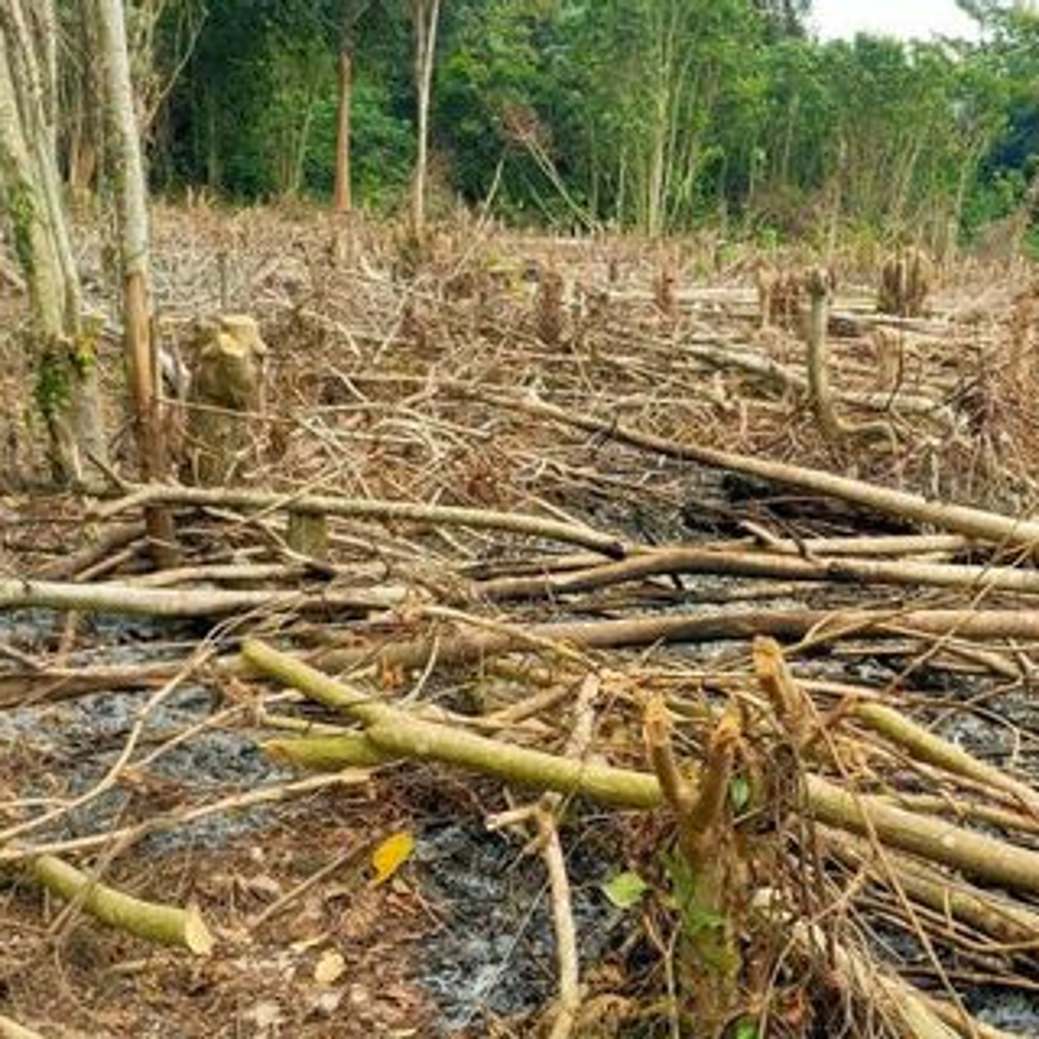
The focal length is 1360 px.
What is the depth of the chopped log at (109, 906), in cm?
241.0
